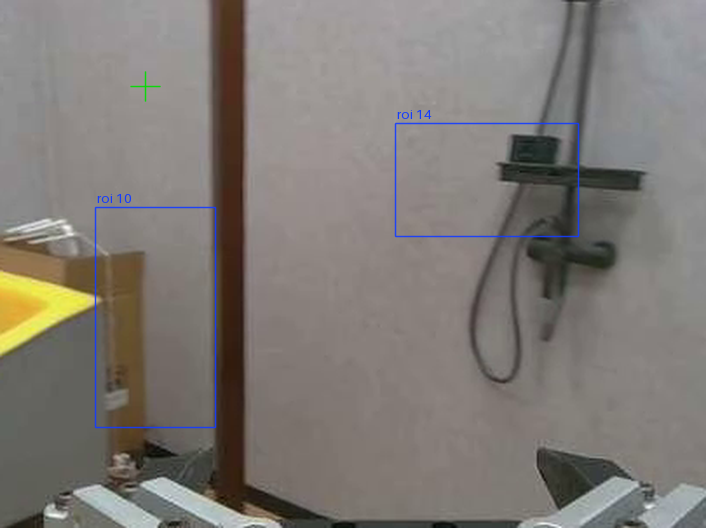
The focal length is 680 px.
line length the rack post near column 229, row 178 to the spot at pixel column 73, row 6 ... 1.70 m
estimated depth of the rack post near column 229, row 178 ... 0.91 m
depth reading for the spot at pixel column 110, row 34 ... 2.33 m
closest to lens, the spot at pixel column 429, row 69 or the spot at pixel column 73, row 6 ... the spot at pixel column 429, row 69
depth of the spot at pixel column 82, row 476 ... 1.82 m
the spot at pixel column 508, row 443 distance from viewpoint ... 1.66 m
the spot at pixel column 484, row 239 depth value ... 1.64 m
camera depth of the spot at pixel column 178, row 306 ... 2.31 m
